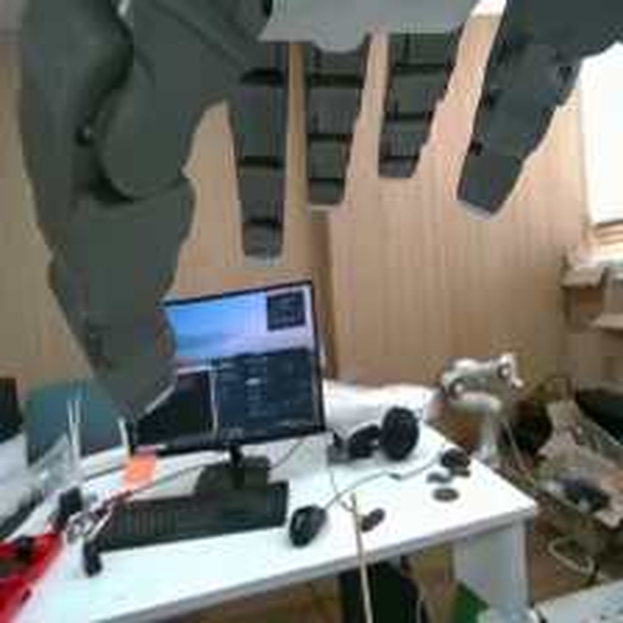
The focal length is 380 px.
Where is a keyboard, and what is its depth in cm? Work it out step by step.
Location: (198, 515)
Opposite edges: (102, 529), (284, 503)
Apparent span = sqrt((284 - 102)^2 + (529 - 503)^2) = 184 px
Actual span ≈ 41.6 cm
Distance = focal length * actual span / apparent span = 380 * 41.6 / 184 = 85.9 cm
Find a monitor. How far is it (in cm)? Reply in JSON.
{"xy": [248, 362], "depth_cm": 103.8}
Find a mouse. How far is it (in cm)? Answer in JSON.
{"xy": [307, 524], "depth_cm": 75.5}
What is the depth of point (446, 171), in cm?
273.4
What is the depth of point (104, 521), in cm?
91.0
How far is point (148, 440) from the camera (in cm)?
102.2
